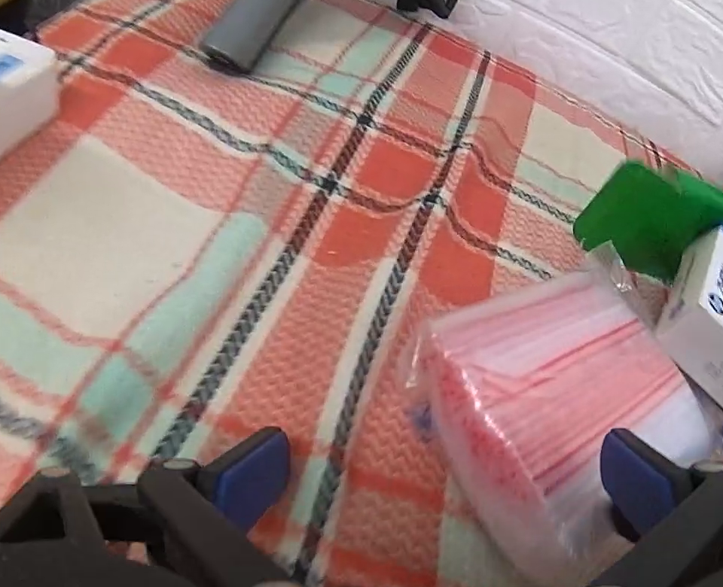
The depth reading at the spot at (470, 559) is 6 inches.
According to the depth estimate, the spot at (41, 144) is 8 inches from the camera.
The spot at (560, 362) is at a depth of 7 inches.
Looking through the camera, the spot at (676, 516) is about 3 inches away.
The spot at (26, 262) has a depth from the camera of 7 inches.
